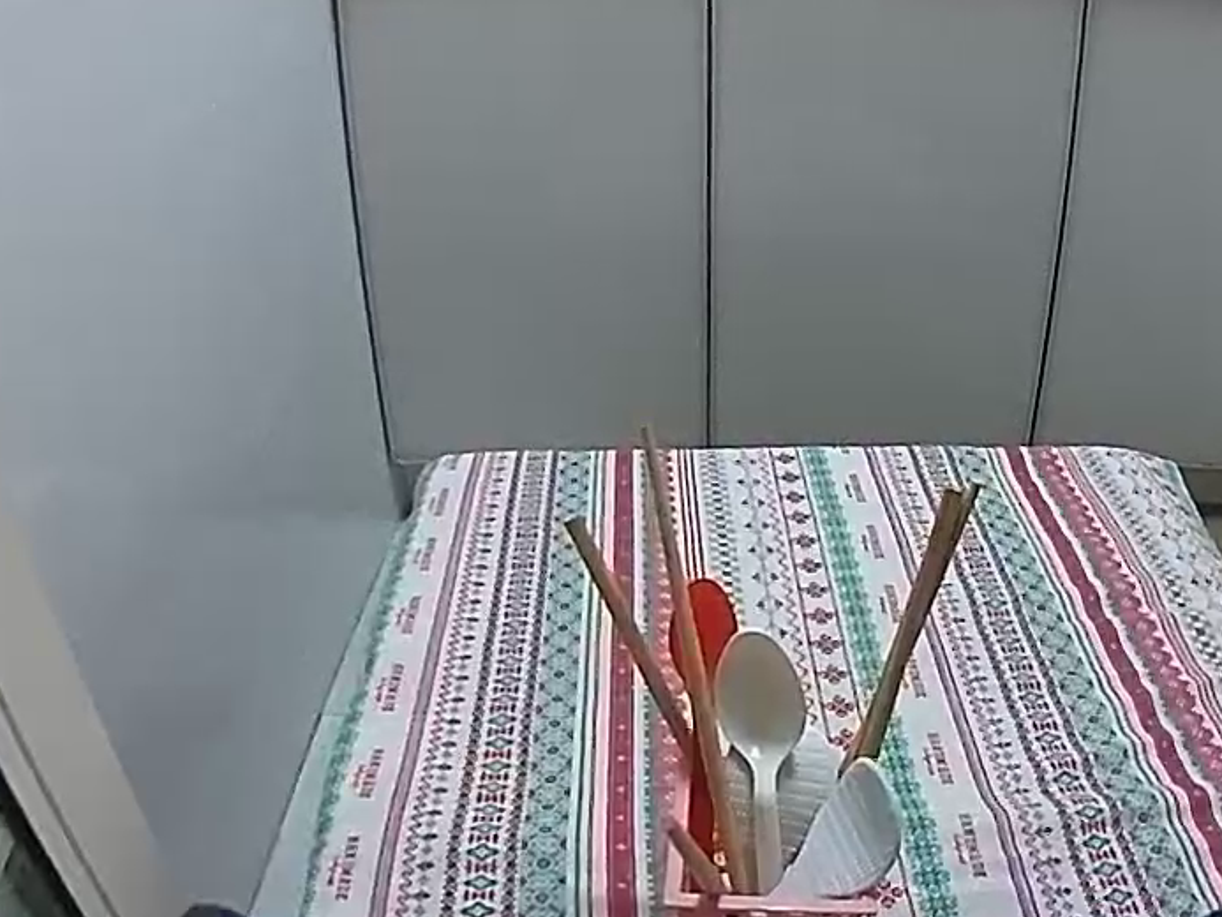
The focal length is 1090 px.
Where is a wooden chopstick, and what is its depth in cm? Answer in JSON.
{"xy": [958, 498], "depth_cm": 39.3}
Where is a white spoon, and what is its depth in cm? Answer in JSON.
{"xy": [859, 833], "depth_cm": 38.9}
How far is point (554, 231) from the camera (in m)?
1.120
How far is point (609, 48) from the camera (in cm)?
100.3
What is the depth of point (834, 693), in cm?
62.6
